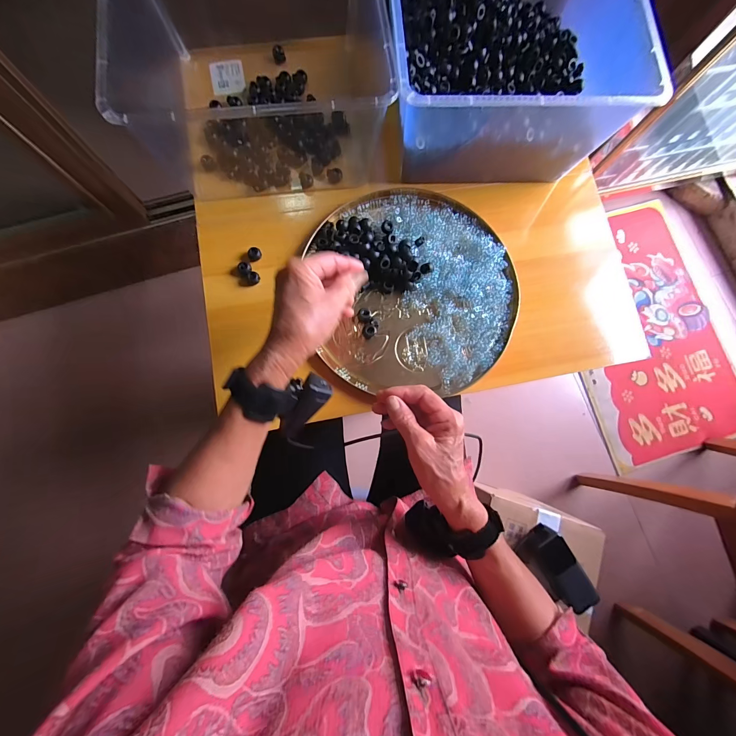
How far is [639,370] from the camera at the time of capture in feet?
3.199

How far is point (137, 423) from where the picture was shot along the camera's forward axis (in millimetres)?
1060

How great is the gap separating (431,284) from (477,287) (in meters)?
0.063

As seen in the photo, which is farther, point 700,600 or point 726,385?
point 726,385

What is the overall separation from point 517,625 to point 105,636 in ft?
1.158

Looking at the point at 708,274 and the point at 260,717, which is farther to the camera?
the point at 708,274

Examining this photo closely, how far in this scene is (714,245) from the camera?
1.073 meters

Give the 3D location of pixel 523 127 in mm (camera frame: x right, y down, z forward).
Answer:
(188, -292, 384)

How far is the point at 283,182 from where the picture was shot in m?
0.449

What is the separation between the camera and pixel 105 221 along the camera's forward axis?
0.858 m

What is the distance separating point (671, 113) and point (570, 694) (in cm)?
103.1

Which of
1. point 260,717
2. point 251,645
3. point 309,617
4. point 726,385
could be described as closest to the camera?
point 260,717

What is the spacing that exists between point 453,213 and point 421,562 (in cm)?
45.5

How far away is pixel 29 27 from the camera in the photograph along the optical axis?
3.654 ft

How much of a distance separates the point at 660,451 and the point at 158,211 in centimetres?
166.8

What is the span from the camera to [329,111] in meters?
0.475

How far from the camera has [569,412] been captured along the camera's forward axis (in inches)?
37.87

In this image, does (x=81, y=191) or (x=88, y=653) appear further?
(x=81, y=191)

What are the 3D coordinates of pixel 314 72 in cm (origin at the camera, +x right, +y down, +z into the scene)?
(-8.1, -44.8, 48.0)

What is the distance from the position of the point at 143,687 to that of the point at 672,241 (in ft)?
5.230

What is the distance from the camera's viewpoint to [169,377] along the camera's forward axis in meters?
1.130

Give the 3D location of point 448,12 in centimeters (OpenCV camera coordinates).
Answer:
(10.2, -45.2, 40.3)

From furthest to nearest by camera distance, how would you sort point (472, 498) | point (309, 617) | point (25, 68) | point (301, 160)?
point (25, 68) > point (301, 160) > point (472, 498) > point (309, 617)
